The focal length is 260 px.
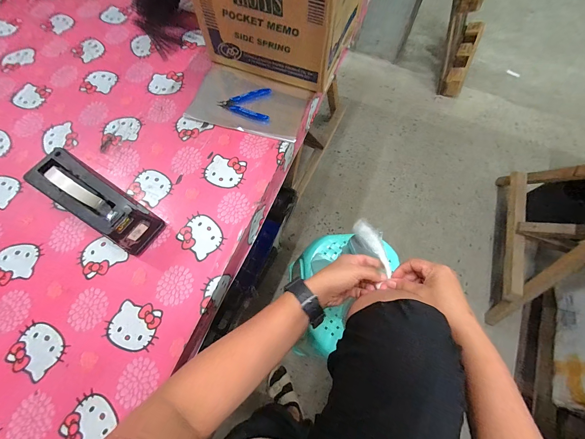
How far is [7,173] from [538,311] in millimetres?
1803

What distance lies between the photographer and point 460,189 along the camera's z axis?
1453mm

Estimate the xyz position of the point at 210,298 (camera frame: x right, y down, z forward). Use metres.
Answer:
(-0.143, 0.139, 0.448)

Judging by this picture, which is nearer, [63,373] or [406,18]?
[63,373]

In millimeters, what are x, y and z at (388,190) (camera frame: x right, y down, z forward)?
(534, -161, 1436)

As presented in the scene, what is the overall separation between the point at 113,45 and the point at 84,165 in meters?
0.45

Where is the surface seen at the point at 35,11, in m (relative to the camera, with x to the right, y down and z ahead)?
(-0.718, -0.581, 0.717)

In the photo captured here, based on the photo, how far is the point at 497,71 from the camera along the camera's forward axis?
1.81m

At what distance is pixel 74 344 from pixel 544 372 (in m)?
1.50

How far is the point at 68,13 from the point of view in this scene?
0.72 metres

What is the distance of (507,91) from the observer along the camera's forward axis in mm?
1777

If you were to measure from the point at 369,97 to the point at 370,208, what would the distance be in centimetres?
80.4

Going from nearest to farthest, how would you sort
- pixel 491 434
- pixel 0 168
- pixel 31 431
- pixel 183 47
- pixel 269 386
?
pixel 491 434
pixel 31 431
pixel 0 168
pixel 183 47
pixel 269 386

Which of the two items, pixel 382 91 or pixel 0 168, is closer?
pixel 0 168

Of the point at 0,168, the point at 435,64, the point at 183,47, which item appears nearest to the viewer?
the point at 0,168

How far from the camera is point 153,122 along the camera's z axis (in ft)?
1.89

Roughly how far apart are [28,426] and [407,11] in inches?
87.81

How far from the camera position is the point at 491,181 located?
1.47 m

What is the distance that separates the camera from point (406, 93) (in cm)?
170.2

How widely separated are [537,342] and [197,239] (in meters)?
1.40

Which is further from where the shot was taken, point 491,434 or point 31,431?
point 31,431

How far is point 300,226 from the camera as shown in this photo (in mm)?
1373

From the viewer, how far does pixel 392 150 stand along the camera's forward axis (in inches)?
60.49
